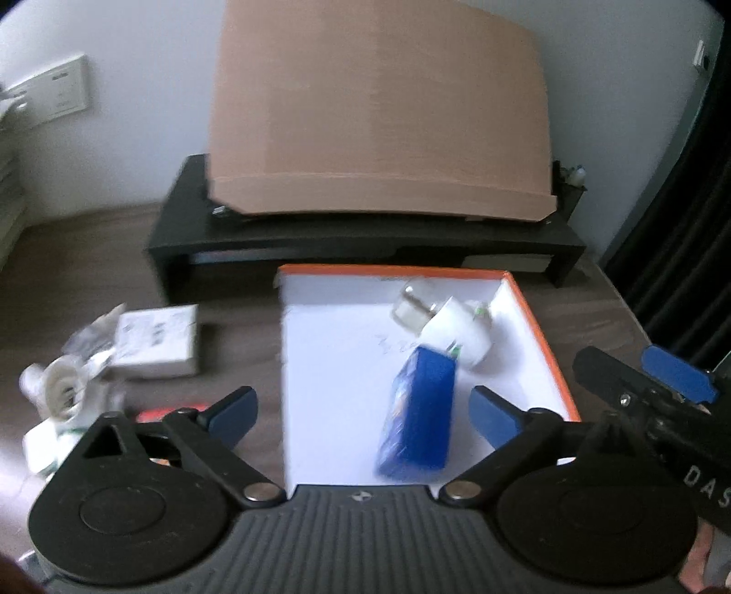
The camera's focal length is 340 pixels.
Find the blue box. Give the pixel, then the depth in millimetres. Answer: (418, 411), 211 mm
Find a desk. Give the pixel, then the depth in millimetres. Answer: (229, 302), 322 mm
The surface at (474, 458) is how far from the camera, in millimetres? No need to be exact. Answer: about 250 mm
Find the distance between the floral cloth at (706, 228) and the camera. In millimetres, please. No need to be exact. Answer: not in the image
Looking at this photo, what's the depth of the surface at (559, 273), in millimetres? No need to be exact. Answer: about 415 mm
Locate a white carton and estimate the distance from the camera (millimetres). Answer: (158, 341), 250 mm
